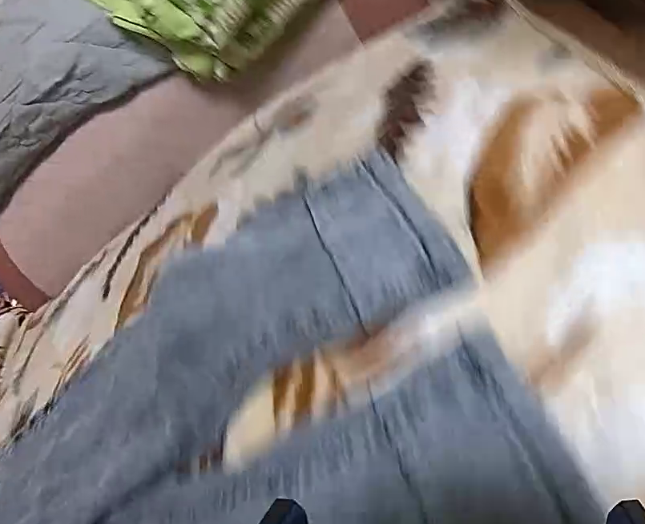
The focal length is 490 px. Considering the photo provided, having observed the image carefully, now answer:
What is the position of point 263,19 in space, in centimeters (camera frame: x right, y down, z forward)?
(-8.2, -27.8, 51.9)

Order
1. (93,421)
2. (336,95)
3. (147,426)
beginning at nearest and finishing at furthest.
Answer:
(147,426) < (93,421) < (336,95)

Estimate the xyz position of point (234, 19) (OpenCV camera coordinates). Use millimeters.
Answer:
(-110, -266, 492)

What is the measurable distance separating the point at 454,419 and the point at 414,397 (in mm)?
24

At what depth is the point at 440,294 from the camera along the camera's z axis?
0.249 metres

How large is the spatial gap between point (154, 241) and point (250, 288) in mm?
280

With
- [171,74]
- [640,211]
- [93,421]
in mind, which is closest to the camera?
[640,211]

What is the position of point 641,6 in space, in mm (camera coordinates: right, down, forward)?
(259, -253, 339)

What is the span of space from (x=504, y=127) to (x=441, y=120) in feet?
0.200

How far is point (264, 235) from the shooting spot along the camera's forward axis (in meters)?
0.346

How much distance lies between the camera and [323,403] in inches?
9.34

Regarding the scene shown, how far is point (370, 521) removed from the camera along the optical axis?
0.187 m

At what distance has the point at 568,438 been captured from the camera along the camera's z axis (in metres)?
0.163

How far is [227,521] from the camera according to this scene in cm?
22.2

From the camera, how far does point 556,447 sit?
0.164 meters

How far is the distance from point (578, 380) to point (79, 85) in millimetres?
660

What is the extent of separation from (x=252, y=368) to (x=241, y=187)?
257 millimetres

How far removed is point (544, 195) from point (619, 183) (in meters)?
0.042

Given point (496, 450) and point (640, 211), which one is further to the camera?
point (640, 211)

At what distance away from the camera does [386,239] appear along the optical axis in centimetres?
28.8

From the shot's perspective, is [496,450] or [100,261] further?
[100,261]

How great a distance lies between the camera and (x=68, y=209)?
0.668m

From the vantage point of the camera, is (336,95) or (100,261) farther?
(100,261)
